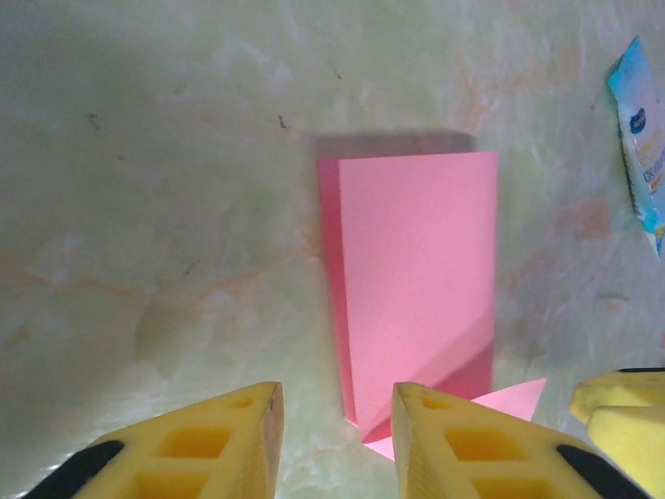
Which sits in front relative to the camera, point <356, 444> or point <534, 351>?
point <356, 444>

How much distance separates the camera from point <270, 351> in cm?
13.0

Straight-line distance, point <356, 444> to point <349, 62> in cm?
14.2

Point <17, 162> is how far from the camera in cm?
8.6

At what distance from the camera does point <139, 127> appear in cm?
10.1

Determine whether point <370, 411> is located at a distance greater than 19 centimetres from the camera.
Nope

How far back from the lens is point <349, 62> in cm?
14.4

